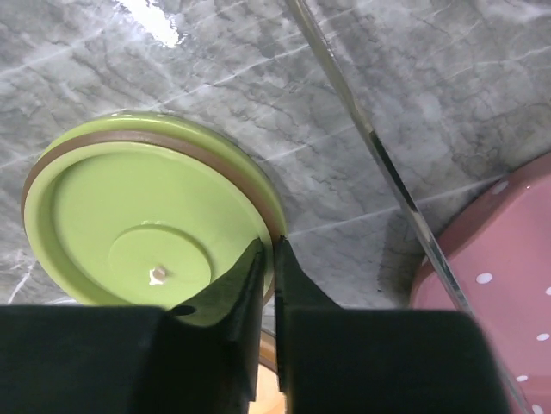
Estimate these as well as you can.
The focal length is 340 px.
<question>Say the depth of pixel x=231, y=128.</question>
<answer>approx. 0.129 m</answer>
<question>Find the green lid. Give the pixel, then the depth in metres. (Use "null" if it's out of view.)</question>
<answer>x=138, y=233, 0.143 m</answer>
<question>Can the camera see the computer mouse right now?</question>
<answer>no</answer>
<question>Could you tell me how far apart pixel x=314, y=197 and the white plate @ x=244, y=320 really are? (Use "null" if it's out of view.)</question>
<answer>null</answer>
